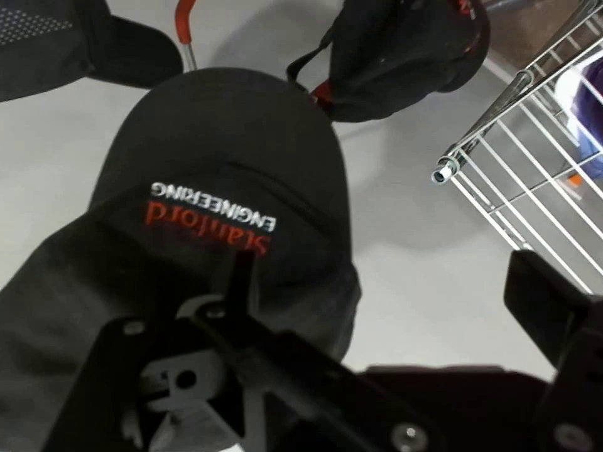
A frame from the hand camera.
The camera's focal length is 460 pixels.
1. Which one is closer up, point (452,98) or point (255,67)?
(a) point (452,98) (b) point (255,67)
b
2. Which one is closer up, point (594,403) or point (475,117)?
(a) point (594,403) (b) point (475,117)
a
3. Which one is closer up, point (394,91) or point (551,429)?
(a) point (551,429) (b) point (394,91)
a
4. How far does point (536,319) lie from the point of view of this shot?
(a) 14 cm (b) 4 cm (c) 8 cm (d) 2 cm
a
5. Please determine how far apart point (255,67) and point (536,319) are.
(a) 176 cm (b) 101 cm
b
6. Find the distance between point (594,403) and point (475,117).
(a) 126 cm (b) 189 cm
a
